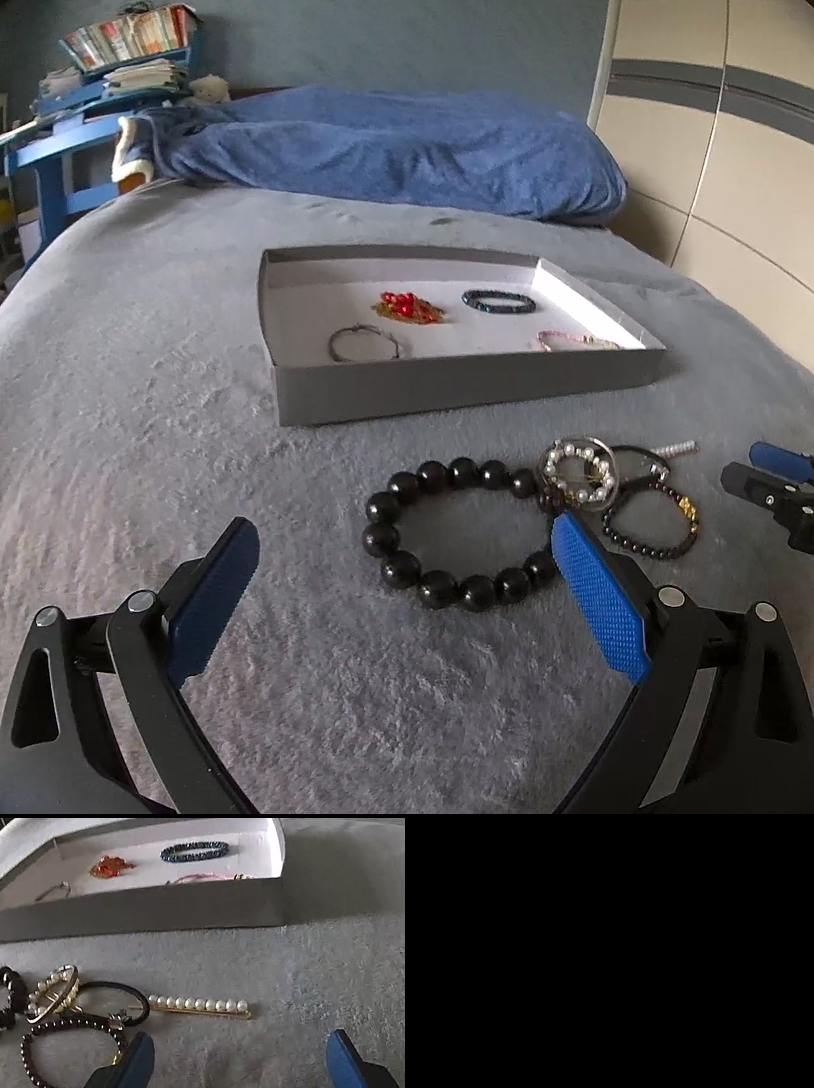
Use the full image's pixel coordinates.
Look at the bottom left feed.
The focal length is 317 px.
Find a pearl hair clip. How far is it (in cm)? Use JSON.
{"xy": [197, 1006], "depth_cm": 16.2}
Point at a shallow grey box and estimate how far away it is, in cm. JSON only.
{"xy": [139, 915], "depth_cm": 20.9}
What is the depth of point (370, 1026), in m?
0.144
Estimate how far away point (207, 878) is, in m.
0.269
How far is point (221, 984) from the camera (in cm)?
17.7
